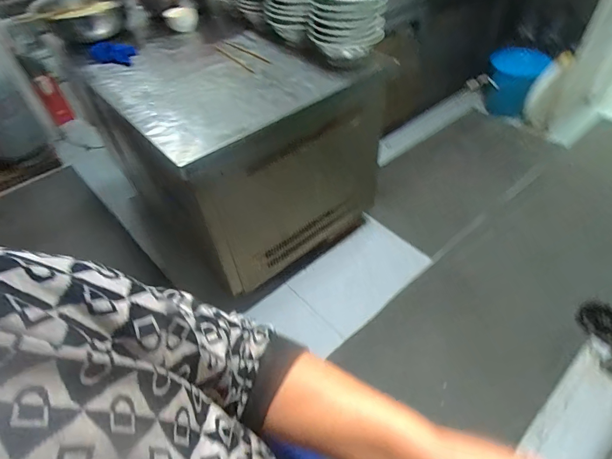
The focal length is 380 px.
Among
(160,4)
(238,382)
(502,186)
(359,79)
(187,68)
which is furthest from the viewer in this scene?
(502,186)

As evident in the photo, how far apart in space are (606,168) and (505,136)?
45.2 cm

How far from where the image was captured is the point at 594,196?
1.631 metres

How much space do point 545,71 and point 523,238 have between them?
2.960 feet

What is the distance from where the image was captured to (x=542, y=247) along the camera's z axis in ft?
5.375

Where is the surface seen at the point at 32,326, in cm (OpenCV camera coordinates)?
(-11.8, 4.2, 16.2)

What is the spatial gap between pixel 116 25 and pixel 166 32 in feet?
0.568

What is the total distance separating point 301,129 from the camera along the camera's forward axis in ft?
3.572

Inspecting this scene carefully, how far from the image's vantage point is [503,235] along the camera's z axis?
1.707 m

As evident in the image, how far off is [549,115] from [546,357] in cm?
136.2

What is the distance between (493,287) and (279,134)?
44.40 inches

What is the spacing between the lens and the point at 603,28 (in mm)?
1756

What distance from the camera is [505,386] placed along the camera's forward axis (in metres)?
1.268

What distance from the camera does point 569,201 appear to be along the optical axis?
168.6 centimetres

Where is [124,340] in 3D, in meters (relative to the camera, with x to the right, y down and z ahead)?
(-0.100, 0.061, 0.206)

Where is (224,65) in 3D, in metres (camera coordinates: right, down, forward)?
(-0.256, -0.513, 1.177)

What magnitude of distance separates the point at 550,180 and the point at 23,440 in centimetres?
211.5

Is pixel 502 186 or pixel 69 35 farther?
pixel 502 186

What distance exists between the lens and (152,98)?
1.099m

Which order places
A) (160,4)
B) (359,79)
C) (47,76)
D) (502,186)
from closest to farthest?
(359,79)
(160,4)
(502,186)
(47,76)

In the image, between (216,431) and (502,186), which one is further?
(502,186)

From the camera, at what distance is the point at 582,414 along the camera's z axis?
124.6cm

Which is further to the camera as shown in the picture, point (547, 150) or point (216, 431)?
point (547, 150)
